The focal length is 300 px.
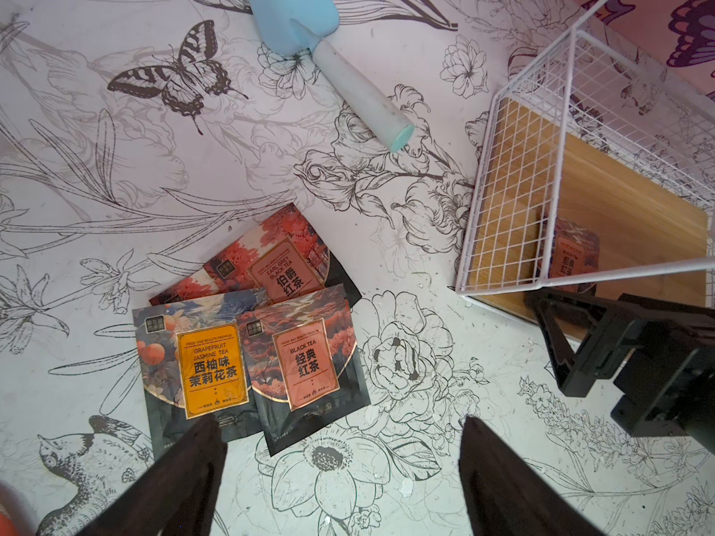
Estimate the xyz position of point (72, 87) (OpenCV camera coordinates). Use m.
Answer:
(-0.195, -0.116, 0.192)

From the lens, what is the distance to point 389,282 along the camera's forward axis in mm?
248

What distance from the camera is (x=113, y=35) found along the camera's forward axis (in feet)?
0.672

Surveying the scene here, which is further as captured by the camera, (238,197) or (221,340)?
(238,197)

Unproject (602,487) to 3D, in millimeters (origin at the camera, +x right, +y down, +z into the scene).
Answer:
(222, 187, 288)

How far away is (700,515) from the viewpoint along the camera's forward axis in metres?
0.323

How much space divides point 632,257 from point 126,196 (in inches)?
18.11

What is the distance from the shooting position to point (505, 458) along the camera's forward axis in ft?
0.252

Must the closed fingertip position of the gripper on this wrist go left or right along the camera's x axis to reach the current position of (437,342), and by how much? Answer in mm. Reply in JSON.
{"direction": "right", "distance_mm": 70}

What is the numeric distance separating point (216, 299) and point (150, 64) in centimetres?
17.1

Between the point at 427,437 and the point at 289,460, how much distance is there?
0.107 meters

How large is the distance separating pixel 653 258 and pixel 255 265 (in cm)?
40.6

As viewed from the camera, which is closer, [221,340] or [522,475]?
[522,475]

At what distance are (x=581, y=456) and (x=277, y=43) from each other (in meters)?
0.428

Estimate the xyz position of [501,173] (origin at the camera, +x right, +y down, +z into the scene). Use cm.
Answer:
(13.2, -8.2, 28.4)

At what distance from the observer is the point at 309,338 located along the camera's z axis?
21.1 centimetres

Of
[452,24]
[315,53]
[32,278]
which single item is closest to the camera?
[32,278]

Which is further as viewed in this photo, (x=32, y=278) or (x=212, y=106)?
(x=212, y=106)

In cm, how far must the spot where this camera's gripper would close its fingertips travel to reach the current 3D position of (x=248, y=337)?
12.3

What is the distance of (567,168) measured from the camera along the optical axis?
31.5 centimetres

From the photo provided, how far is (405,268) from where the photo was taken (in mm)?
254

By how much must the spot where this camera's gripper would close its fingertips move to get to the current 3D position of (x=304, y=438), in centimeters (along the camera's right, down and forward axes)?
(-3.2, 6.0, 11.0)

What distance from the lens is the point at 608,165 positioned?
1.101 feet

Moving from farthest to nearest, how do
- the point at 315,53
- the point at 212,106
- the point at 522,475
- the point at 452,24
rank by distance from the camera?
the point at 452,24 > the point at 315,53 > the point at 212,106 > the point at 522,475

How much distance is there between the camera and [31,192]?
178mm

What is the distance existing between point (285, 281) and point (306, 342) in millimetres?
43

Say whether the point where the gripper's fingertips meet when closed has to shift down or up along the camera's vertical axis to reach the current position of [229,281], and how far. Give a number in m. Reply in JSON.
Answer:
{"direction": "up", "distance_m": 0.040}
